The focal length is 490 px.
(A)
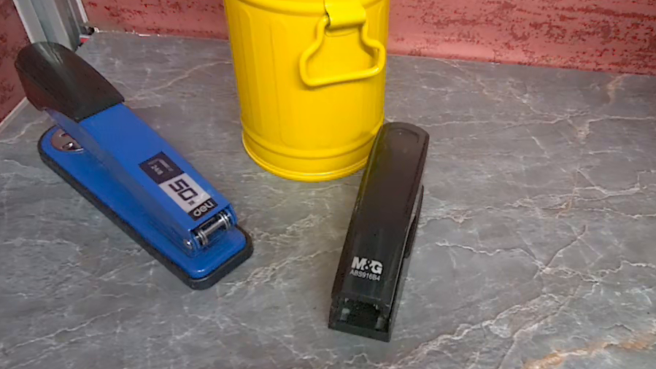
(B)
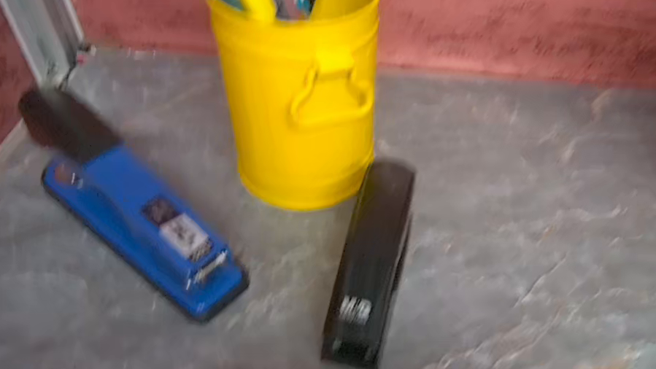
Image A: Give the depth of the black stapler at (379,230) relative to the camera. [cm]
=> 21.9 cm
